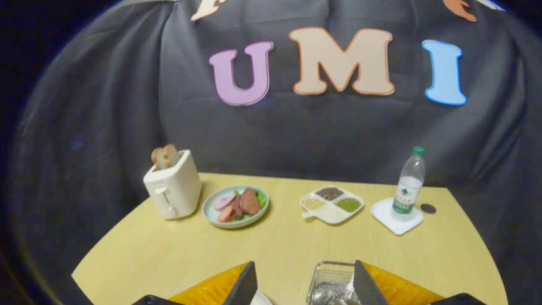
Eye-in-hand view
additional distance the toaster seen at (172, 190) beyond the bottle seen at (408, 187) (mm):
160
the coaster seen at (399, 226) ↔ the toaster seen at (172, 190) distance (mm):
632
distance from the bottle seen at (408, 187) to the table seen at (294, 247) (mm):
312
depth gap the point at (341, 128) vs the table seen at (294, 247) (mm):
268
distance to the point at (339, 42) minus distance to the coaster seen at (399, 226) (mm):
185
